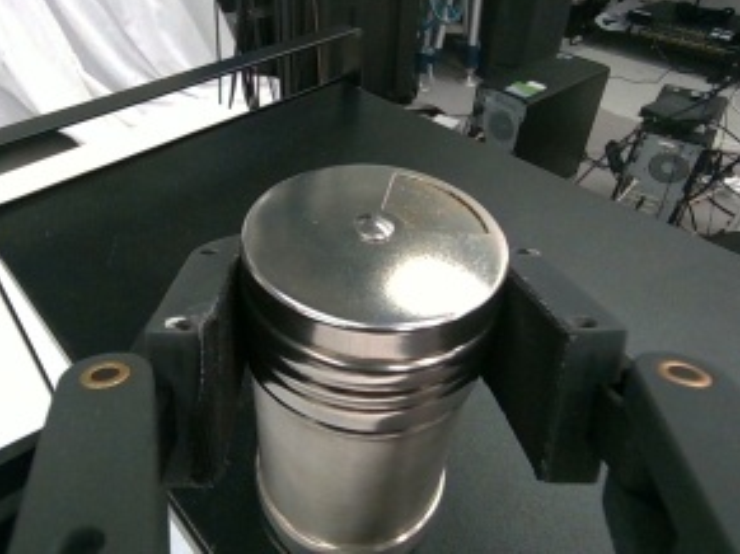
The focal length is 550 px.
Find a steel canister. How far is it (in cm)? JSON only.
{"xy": [375, 250], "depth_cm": 7.7}
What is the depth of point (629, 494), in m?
0.064
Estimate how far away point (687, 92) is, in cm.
140.6
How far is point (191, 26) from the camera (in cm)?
176.3
